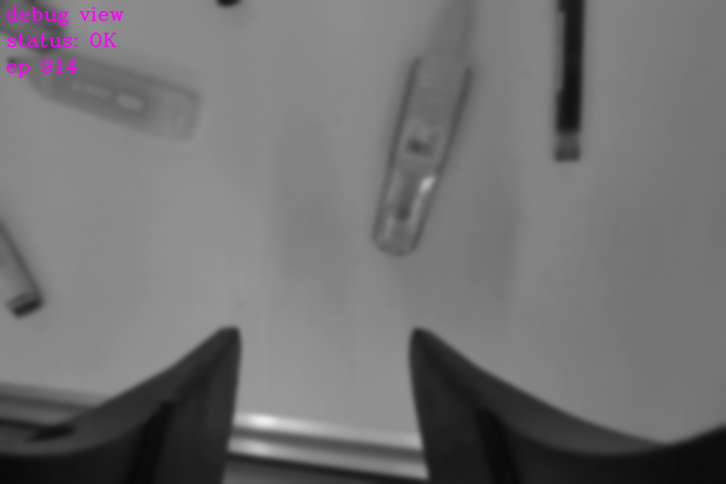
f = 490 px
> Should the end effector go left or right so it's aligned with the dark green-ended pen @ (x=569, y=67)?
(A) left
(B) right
B
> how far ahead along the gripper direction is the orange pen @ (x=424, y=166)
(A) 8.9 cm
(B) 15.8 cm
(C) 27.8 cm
A
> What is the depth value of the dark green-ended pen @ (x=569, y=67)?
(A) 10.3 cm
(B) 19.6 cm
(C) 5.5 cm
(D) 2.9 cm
B
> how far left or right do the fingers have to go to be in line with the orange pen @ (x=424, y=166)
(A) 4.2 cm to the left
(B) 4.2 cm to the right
B
